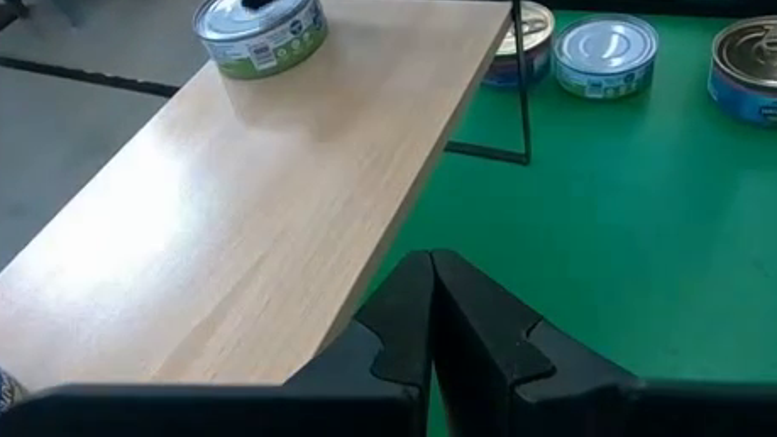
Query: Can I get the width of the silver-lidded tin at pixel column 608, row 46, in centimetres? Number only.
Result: 7.8
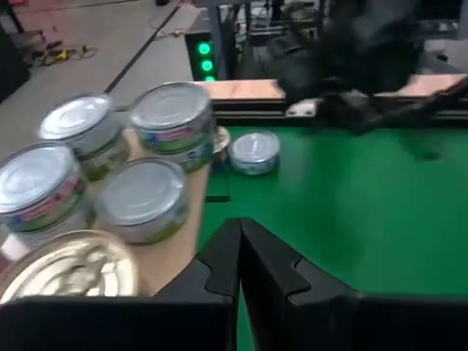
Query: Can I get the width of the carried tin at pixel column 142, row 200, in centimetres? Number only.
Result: 8.3
